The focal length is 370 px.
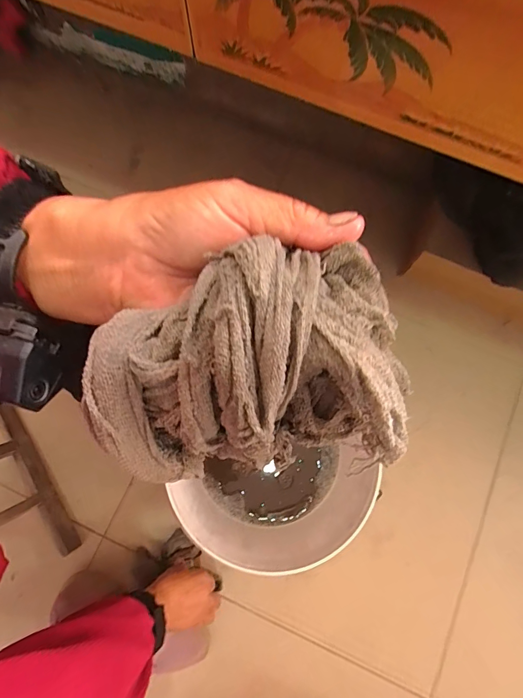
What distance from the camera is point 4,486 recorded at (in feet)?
2.099

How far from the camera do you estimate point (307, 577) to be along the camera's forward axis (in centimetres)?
63.9

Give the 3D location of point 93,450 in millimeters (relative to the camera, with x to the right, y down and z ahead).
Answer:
(-308, 185, 676)

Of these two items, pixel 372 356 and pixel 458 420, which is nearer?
pixel 372 356

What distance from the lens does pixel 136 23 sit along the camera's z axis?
30.7 cm

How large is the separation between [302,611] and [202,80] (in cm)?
108.3

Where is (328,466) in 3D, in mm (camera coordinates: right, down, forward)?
(108, 187, 592)

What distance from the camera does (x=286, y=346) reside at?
0.124 m

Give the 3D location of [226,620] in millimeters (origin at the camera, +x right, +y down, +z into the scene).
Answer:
(-59, 453, 617)

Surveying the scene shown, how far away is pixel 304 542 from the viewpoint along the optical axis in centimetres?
47.5

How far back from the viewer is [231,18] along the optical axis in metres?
0.278

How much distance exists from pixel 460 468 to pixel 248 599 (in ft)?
1.424

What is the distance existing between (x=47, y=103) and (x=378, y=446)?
3.967 ft

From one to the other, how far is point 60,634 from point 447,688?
24.72 inches

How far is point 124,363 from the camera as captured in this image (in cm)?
14.7

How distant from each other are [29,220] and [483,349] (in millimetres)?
789

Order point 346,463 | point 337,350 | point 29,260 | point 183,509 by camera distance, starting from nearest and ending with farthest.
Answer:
1. point 337,350
2. point 29,260
3. point 183,509
4. point 346,463

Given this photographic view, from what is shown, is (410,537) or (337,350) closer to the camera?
(337,350)

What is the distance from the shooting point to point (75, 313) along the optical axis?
0.190 m

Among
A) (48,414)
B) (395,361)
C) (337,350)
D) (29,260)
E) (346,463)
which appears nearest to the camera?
(337,350)

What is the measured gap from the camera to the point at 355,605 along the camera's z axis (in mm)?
625

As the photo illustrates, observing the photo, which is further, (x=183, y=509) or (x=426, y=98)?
(x=183, y=509)

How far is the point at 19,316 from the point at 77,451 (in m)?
0.572
